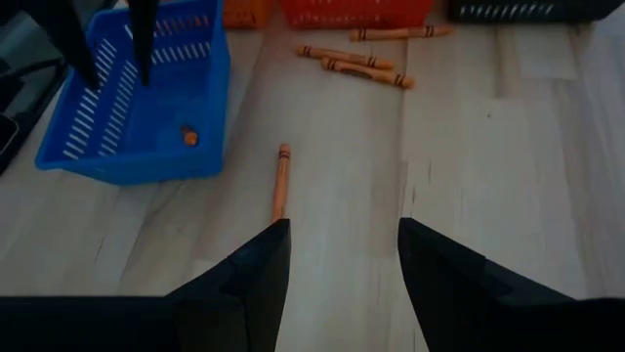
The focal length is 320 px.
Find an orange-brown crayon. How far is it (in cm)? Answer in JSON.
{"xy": [387, 77], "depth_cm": 26.5}
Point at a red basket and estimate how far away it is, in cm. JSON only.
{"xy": [311, 14], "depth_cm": 29.1}
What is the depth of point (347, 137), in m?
0.25
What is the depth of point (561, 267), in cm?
19.0
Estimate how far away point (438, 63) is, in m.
0.27
